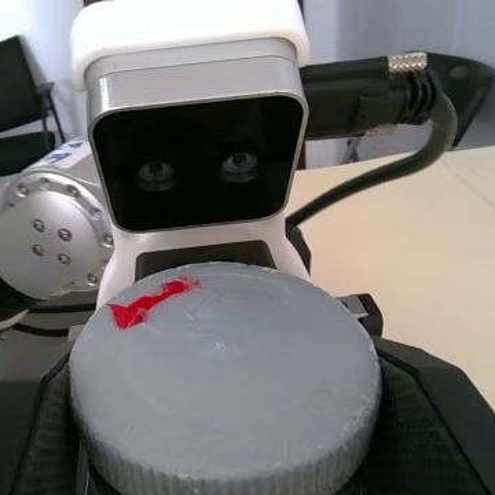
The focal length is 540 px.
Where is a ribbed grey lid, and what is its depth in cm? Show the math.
Position in the image: (226, 407)
Edges: (72, 391), (380, 391)
Size in pixels = 380 - 72 = 308 px
Physical size: about 4.3 cm
Distance from the camera = focal length * physical size / size in pixels = 540 * 4.3 / 308 = 7.5 cm
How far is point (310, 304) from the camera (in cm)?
8.8
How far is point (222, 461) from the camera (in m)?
0.066
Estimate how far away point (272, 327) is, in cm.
8.4
